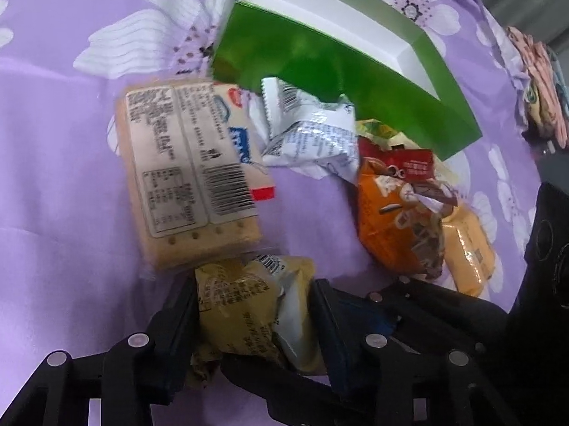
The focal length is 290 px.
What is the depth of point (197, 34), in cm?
20.7
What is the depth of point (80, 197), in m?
0.127
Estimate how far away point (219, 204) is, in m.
0.131
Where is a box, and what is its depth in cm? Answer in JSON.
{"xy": [298, 24], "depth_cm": 14.8}
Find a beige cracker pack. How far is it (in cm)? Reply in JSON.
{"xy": [191, 201], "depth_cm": 12.7}
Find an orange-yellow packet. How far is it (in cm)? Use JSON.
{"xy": [399, 230], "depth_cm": 16.7}
